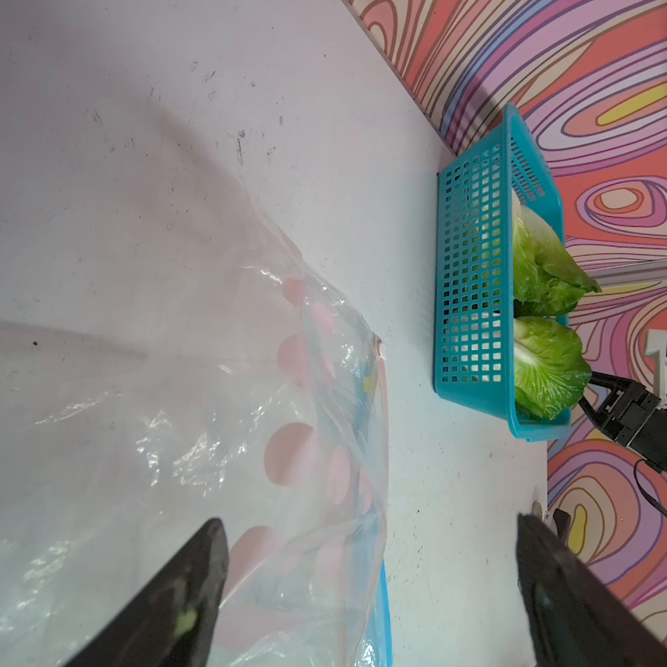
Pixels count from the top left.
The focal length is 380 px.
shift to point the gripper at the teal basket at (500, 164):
right by 14 centimeters / up by 4 centimeters
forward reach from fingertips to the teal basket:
39 centimeters
